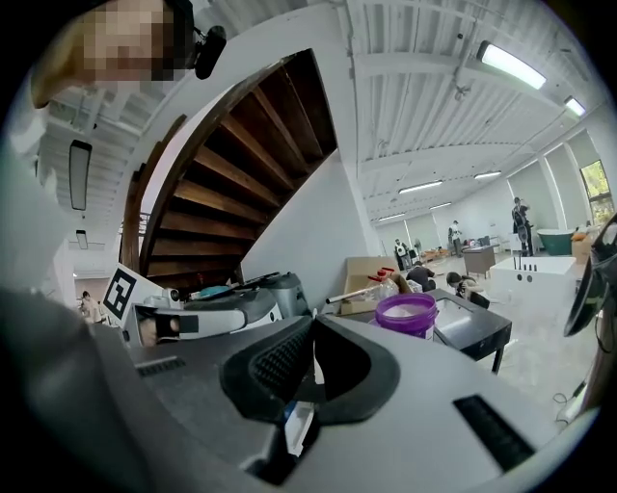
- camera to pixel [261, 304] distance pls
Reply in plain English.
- Measured from the camera, pixel [261, 304] is 70.4 centimeters away.
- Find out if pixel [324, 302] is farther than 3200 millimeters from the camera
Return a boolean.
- false
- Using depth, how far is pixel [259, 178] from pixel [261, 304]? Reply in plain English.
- distance from pixel [259, 178] to pixel [261, 304] is roughly 122.6 centimeters
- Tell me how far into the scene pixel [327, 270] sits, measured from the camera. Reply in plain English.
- From the lens, pixel [327, 270] is about 171.9 centimeters away.
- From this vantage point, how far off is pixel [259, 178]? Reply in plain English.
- Along the camera's viewing axis, pixel [259, 178] is 137.2 centimeters out.
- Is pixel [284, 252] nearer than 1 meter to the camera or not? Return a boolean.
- false
